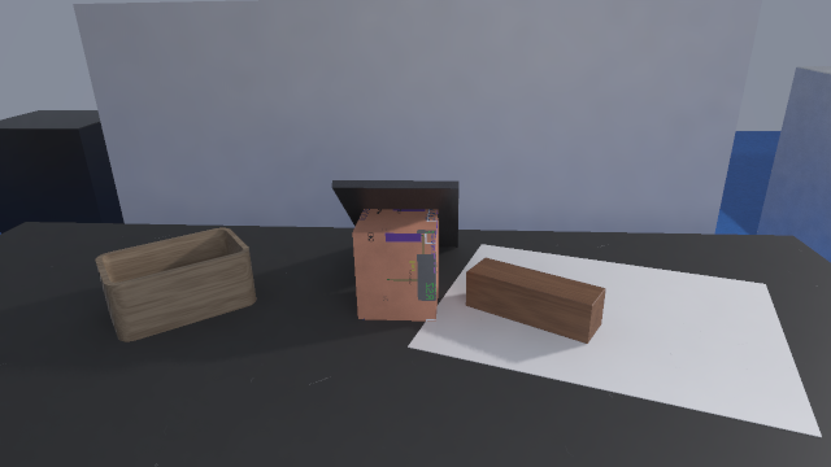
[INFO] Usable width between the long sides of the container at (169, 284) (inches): 3.3
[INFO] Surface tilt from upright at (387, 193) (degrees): 49
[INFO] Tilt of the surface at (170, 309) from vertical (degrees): 0
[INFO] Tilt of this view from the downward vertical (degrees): 67
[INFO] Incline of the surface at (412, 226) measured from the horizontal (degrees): 0
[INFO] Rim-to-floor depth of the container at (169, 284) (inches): 2.4
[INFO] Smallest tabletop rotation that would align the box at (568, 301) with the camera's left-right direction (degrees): 35
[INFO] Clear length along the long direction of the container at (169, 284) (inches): 5.4
